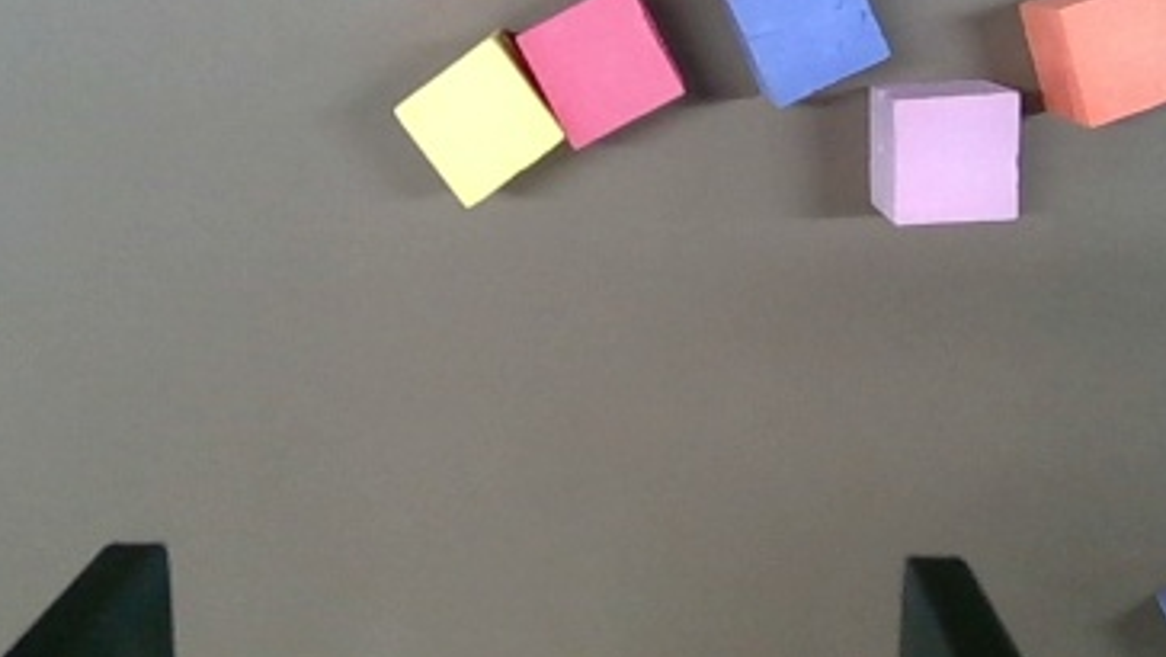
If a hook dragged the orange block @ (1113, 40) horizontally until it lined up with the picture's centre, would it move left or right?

Left.

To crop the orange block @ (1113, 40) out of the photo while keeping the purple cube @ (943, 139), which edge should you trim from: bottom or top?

Top.

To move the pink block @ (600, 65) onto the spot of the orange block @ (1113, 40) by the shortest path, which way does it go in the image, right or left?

Right.

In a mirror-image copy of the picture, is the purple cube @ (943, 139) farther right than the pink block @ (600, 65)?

No.

